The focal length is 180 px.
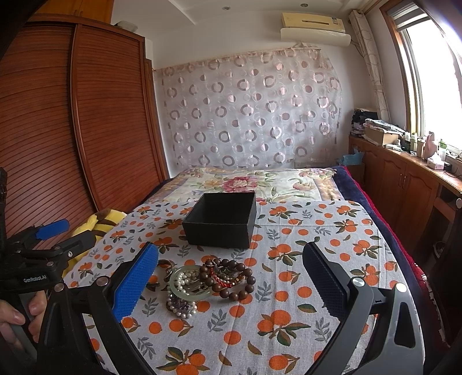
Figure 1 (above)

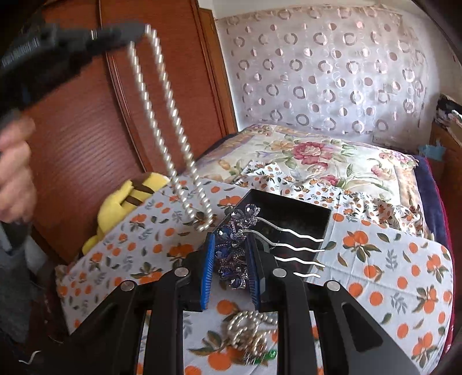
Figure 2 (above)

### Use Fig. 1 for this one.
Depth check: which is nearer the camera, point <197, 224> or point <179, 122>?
Point <197, 224>.

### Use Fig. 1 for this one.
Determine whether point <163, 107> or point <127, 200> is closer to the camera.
Point <127, 200>.

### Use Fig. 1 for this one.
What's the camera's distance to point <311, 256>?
94 millimeters.

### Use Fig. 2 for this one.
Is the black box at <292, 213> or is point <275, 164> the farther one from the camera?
Point <275, 164>.

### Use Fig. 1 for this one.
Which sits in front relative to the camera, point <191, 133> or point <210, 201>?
Point <210, 201>.

